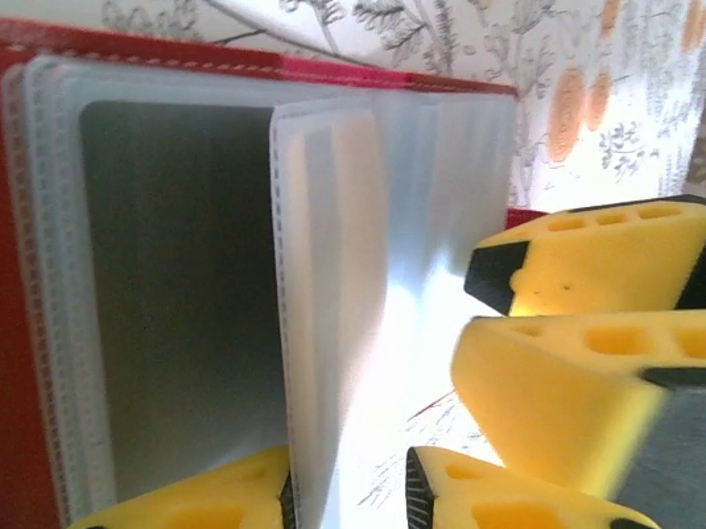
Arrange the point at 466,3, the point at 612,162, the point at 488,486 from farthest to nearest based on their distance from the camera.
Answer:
the point at 612,162 > the point at 466,3 > the point at 488,486

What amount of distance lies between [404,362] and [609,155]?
0.645 ft

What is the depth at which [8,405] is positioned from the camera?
7.1 cm

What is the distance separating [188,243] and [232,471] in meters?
0.038

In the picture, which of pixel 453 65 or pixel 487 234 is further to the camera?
pixel 487 234

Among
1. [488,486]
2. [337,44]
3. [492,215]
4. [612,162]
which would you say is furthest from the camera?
[612,162]

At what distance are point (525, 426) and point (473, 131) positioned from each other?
0.093 meters

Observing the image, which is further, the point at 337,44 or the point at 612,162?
the point at 612,162

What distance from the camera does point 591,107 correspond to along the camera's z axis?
240 millimetres

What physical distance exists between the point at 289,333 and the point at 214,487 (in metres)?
0.030

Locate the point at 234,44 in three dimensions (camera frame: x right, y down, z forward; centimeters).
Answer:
(-2.1, -3.9, 9.1)

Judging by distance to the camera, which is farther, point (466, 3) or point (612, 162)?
point (612, 162)

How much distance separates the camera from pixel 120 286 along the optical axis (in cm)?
8.0

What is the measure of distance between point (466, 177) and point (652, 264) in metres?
0.056

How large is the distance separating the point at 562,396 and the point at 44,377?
8.0cm

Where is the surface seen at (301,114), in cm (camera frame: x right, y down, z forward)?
(-1.0, -2.8, 9.7)

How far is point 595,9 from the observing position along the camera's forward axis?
217 millimetres

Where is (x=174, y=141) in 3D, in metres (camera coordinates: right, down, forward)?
(-0.028, -0.019, 0.081)

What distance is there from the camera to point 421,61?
0.438ft

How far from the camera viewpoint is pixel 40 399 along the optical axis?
0.075 m

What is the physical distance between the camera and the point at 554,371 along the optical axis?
8.4 centimetres

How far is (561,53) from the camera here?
0.200m

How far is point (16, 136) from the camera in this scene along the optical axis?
6.4 centimetres
